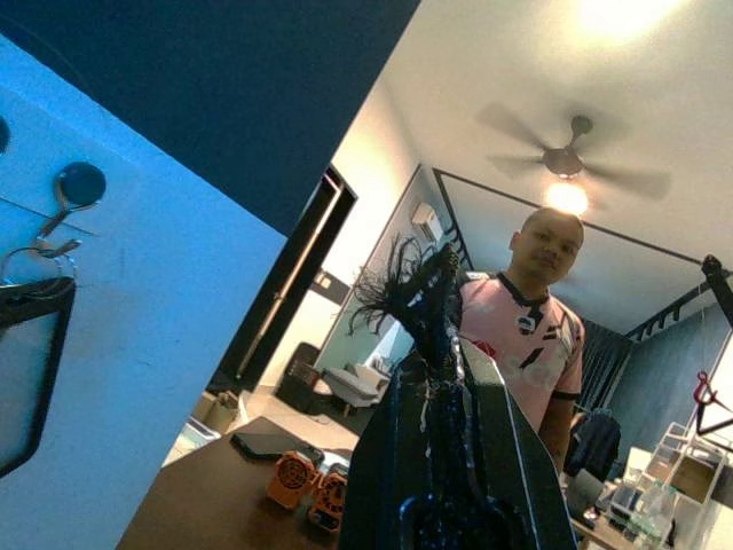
Estimate, in the real 3D scene, the distance from the round-based hook @ column 80, row 183 to the person @ column 540, row 332. Use inches.

About 46.2 inches

Estimate the true distance between pixel column 269, row 485 and pixel column 285, row 180. Use inches.

About 21.7 inches

For this photo, is the round-based hook @ column 80, row 183 or the person @ column 540, row 332 closer to the camera?

The round-based hook

Could you estimate how far pixel column 139, row 96 is from the camera? Use inches.

About 8.6 inches

Find the depth of pixel column 530, row 478. Use inches.

About 2.8 inches

How far does the camera sit from pixel column 186, row 20? Use inches.

About 8.9 inches

